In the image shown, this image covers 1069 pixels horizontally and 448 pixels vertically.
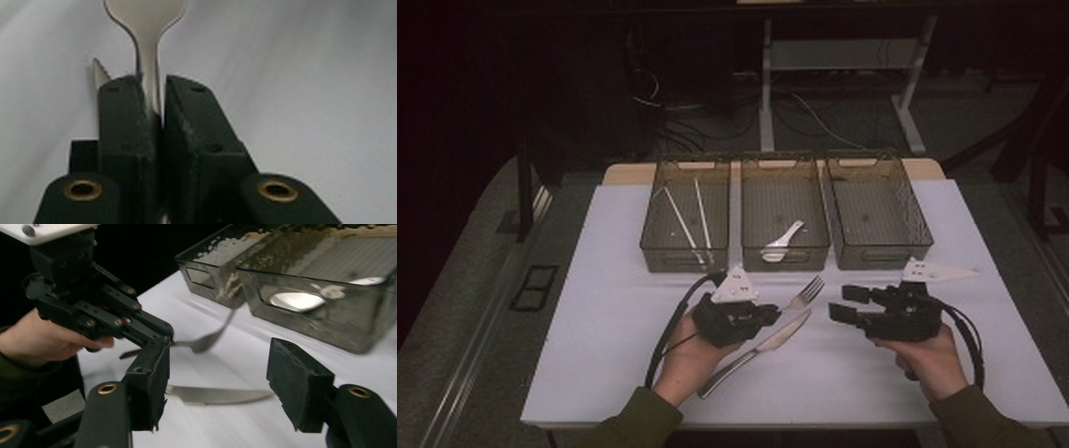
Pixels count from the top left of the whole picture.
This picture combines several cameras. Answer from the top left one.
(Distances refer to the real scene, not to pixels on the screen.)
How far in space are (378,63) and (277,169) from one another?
0.087 meters

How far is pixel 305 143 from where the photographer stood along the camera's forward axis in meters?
0.213

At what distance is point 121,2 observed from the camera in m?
0.113

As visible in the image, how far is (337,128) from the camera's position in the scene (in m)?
0.222

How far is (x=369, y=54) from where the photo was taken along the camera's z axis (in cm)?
25.2

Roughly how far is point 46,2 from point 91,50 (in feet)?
0.129

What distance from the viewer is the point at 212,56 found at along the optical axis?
0.755 ft

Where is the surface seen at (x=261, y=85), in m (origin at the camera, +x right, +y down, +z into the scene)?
(0.028, -0.013, 0.227)

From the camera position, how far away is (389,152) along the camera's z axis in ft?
0.722

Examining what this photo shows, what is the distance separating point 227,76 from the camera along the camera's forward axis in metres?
0.226

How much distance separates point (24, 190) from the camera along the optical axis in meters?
0.173

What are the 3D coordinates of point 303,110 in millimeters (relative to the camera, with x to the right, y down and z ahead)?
(45, -1, 223)

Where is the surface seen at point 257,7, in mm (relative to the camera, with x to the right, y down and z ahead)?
(30, -56, 257)

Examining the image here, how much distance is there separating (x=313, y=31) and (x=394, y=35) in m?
0.043

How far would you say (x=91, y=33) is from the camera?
223 millimetres
